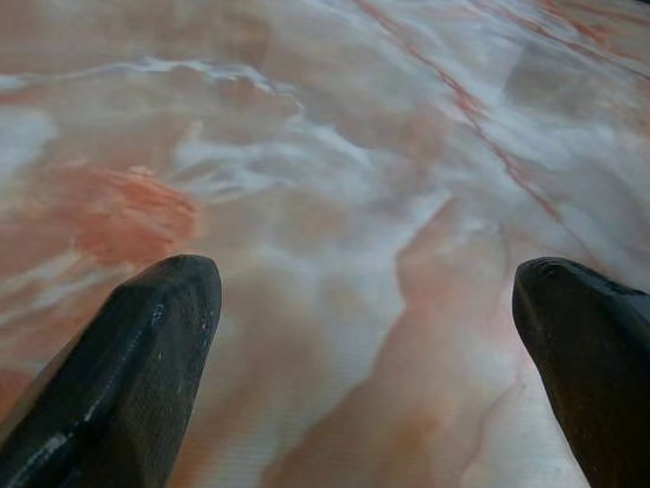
| Distance (the point at (116,190), the point at (273,34)) (mm) | 167 |
| the point at (273,34) depth (mm) | 281 |
| depth reading for the point at (282,481) (mm) | 109 |
| measured distance the point at (161,48) to the point at (458,223) (mm) | 167 |
| real distance the point at (28,37) to the point at (35,366) (mm) | 167 |
| the point at (161,48) depth from viewpoint (mm) | 235 |
| the point at (35,366) camera distance (mm) | 114 |
